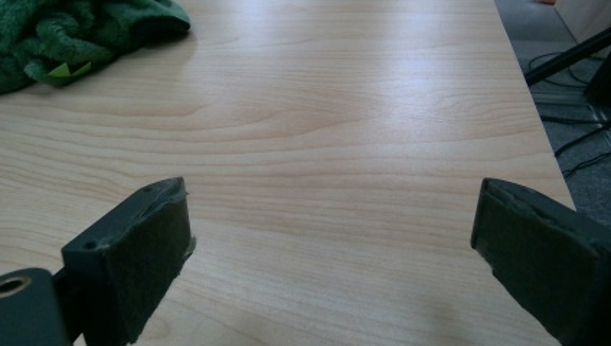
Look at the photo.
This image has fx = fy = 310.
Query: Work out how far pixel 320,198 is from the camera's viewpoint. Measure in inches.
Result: 5.9
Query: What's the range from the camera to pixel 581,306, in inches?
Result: 2.4
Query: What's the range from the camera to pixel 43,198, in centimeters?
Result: 16.5
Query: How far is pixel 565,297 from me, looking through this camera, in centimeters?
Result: 6.4
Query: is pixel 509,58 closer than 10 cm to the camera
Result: No.
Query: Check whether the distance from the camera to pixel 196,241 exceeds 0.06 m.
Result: Yes.
